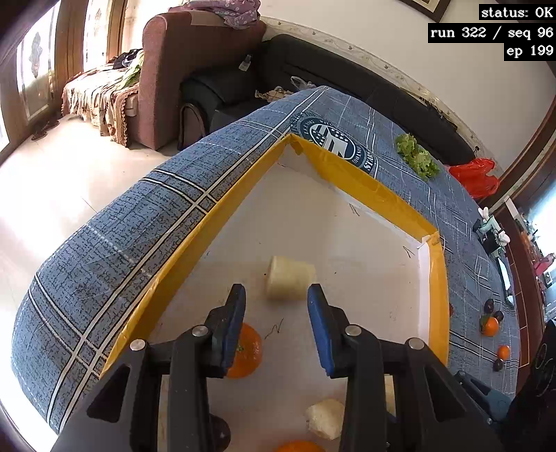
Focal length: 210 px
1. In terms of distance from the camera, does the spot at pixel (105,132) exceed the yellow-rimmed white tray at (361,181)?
Yes.
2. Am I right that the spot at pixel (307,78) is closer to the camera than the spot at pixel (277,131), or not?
No.
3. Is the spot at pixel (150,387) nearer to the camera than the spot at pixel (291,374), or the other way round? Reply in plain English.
The spot at pixel (150,387) is closer to the camera.
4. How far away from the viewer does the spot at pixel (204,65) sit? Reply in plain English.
The depth is 91.2 cm.
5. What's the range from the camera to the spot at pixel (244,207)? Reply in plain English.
The camera is 18.0 cm from the spot at pixel (244,207).
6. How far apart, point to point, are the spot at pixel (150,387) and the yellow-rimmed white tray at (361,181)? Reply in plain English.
Looks like 25.2 cm.
